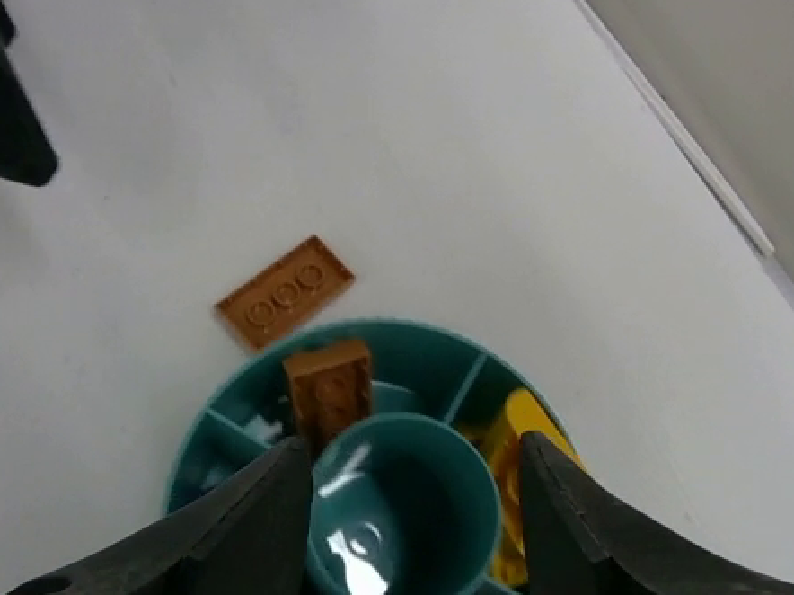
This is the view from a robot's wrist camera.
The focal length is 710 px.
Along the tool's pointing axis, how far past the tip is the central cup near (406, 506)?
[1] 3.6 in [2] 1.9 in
2

